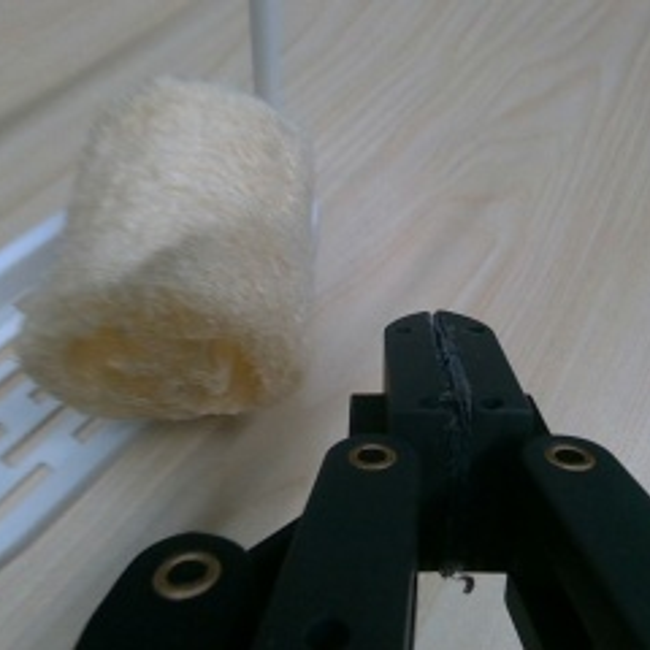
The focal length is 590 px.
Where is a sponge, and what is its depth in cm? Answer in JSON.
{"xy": [161, 337], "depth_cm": 12.7}
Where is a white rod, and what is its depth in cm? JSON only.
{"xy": [264, 74], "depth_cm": 16.7}
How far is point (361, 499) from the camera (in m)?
0.064
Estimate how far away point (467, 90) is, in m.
0.263
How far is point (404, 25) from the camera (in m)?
0.278
